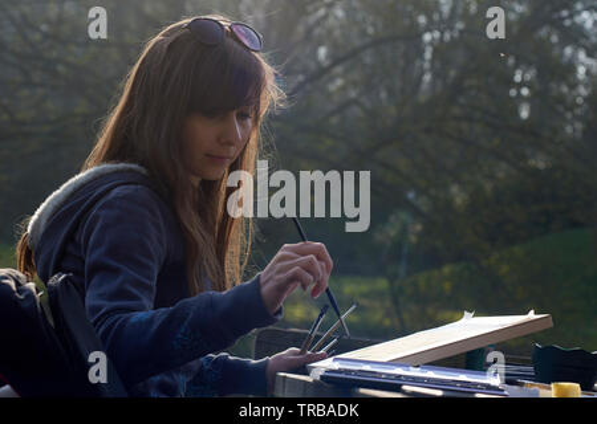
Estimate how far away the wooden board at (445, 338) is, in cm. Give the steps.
Opposite edges: (337, 356), (552, 318)
Actual size ≈ 32.4 cm
Apparent size = √((552 − 337)² + (356 − 318)²) = 218 px
Focal length ≈ 1940 px
Depth = focal length × actual size / apparent size = 1940 × 32.4 / 218 = 288.3 cm
